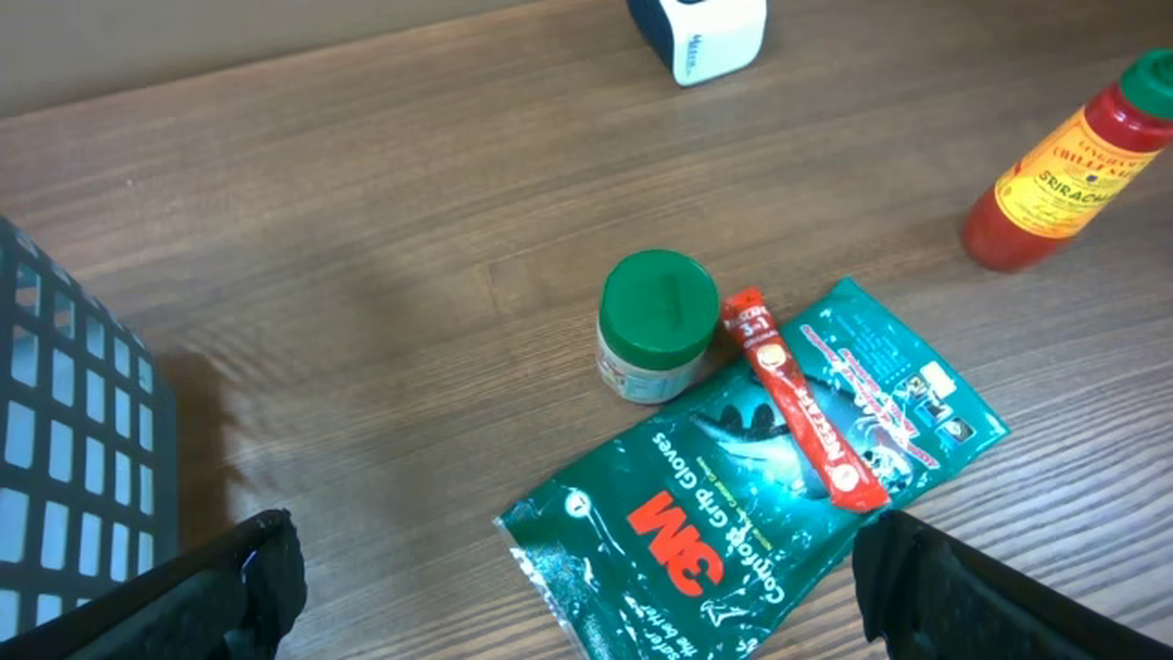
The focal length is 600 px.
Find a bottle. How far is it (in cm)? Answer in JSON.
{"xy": [1060, 184], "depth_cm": 36.1}
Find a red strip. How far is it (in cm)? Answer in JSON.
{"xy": [856, 492], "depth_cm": 34.2}
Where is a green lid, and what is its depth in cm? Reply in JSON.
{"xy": [662, 303], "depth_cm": 32.7}
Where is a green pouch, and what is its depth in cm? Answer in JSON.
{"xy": [682, 589], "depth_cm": 32.0}
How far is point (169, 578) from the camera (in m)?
0.069
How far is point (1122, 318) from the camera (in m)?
0.417
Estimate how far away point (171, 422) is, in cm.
36.7
